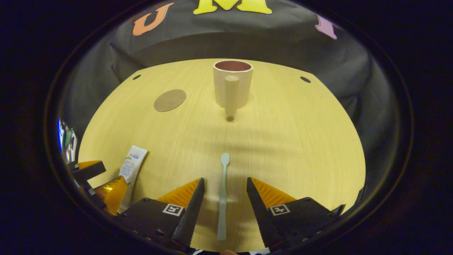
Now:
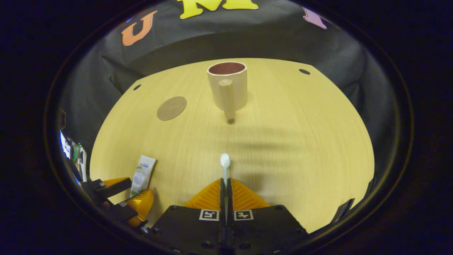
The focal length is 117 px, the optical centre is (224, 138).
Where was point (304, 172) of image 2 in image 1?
[299, 175]
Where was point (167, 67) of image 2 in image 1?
[170, 60]
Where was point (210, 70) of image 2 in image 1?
[216, 65]
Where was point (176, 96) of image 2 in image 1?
[176, 89]
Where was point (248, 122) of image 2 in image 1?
[247, 121]
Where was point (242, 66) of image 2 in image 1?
[249, 66]
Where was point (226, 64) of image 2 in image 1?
[232, 62]
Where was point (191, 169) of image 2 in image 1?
[185, 164]
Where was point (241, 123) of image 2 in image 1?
[240, 121]
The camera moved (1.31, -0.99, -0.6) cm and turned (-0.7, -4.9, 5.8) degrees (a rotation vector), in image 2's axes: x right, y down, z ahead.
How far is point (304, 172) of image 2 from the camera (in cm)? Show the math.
In image 1: (299, 175)
Lens distortion: too large to triangulate
Depth ≈ 16.5 cm
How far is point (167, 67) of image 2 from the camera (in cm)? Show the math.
In image 1: (170, 60)
Lens distortion: too large to triangulate
Depth ≈ 49.2 cm
